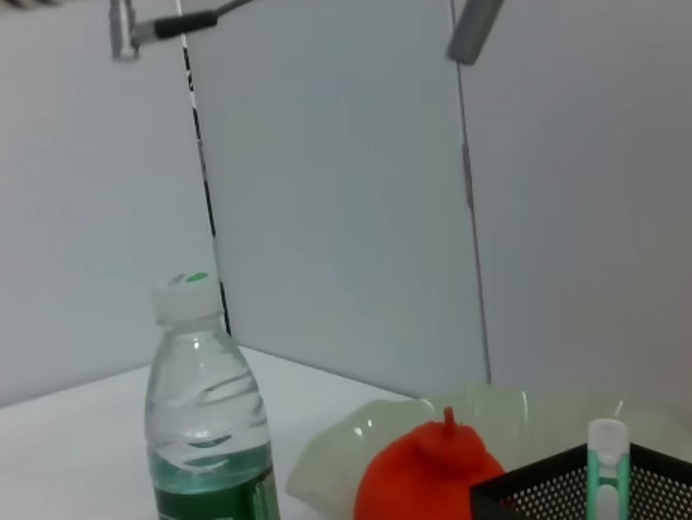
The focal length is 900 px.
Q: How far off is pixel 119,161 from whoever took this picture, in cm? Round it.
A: I'd estimate 93 centimetres.
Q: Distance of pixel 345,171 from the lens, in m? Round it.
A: Roughly 0.78 metres.
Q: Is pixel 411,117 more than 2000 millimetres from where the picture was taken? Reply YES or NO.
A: NO
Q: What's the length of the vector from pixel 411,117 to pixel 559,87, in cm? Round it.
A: About 15 centimetres apart.
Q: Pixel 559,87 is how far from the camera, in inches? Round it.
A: Its depth is about 23 inches.
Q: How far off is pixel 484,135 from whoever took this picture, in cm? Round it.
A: It's about 64 centimetres away.
